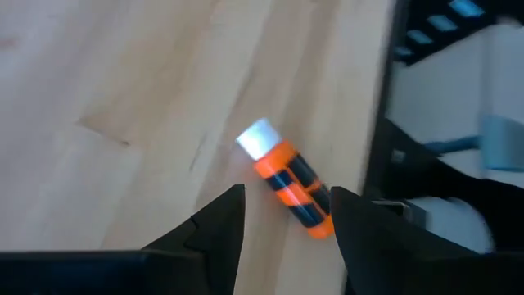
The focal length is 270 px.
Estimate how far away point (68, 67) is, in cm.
17.2
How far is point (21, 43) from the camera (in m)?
0.164
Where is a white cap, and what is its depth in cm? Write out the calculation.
Location: (259, 139)
Opposite edges: (246, 150), (272, 128)
Apparent size = sqrt((272 - 246)^2 + (150 - 128)^2) = 34 px
Actual size ≈ 2.5 cm
Distance from the camera = focal length * actual size / apparent size = 270 * 2.5 / 34 = 19.9 cm
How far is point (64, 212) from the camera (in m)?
0.157
